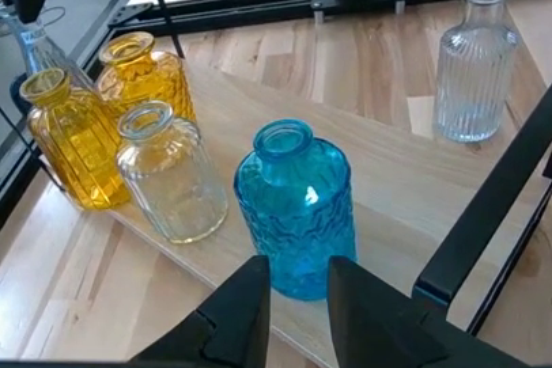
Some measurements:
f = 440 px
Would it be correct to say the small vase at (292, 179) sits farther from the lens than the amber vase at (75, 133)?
no
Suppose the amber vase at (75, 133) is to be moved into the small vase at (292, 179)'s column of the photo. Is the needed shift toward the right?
yes
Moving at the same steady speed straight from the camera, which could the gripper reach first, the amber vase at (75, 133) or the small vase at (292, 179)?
the small vase
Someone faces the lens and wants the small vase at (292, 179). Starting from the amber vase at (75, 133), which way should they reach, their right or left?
left
